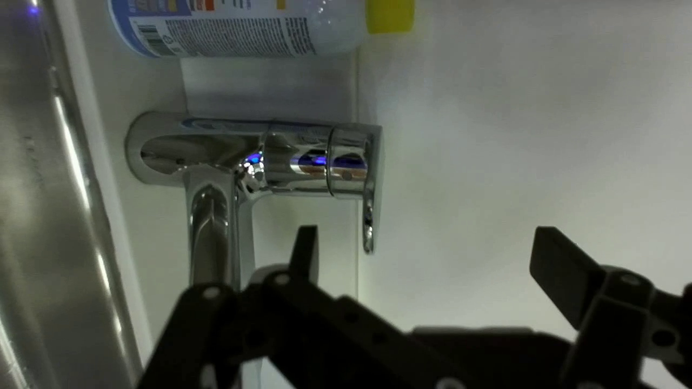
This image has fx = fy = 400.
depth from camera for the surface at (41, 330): Judging by eye, the surface at (41, 330) is 331 mm from the camera.
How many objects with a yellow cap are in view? Just one
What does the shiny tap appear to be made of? It seems to be made of chrome-plated metal.
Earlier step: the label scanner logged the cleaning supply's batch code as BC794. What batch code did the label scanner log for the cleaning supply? The scanner logged batch code BC794.
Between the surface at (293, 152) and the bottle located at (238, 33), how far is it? A string stretched from the bottle located at (238, 33) to the surface at (293, 152) would measure 84 mm.
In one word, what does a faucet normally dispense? Water
